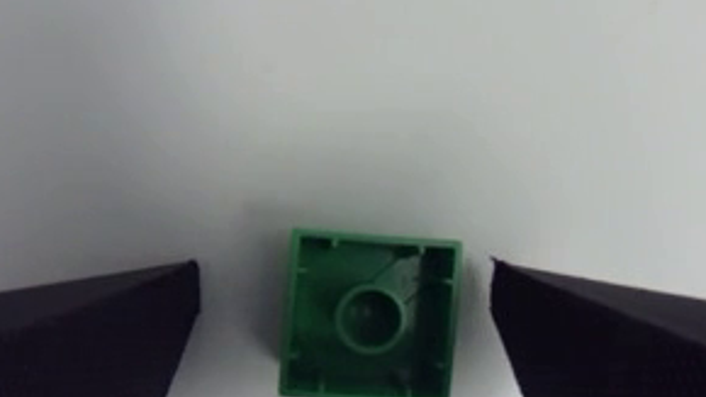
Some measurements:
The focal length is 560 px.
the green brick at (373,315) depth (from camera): 11.0 centimeters
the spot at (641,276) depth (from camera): 12.4 centimeters
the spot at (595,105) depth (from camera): 12.9 centimeters
